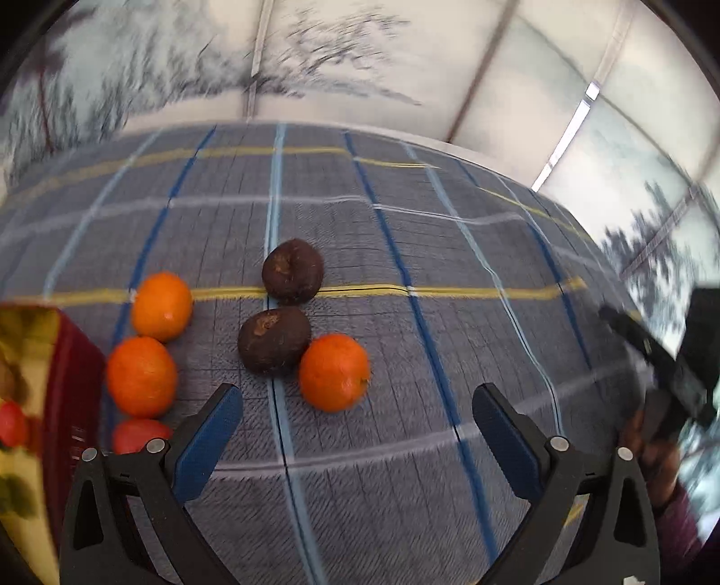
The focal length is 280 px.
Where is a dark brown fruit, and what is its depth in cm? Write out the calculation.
Position in the image: (293, 269)
Edge pixels: (270, 296), (316, 250)
Size in pixels = √((316 − 270)² + (296 − 250)²) = 65 px
Real size ≈ 4.1 cm
Depth = focal length × real size / size in pixels = 280 × 4.1 / 65 = 17.7 cm
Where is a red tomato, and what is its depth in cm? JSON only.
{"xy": [143, 427], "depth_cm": 8.7}
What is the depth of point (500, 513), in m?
0.122
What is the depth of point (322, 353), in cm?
12.5
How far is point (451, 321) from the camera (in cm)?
20.2
